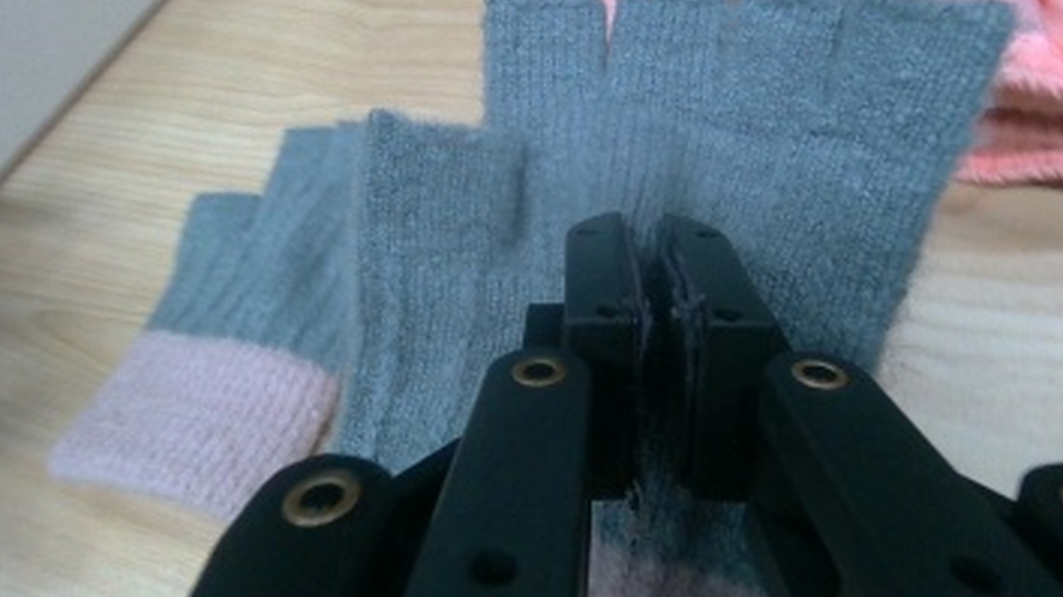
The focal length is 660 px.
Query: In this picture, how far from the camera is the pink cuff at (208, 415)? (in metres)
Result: 0.212 metres
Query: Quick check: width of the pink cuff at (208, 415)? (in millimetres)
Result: 51 millimetres
